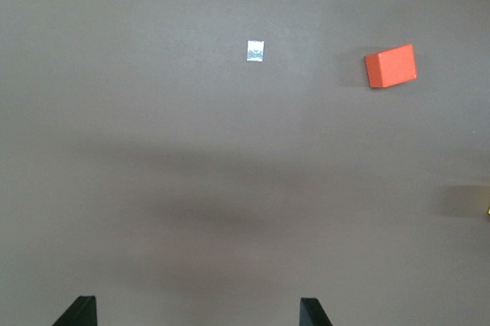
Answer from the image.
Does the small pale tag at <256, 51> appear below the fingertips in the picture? No.
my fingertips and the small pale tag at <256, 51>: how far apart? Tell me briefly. Distance is 446 mm.
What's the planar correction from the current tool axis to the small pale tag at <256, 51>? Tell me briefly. Go 63 mm to the right and 219 mm up.
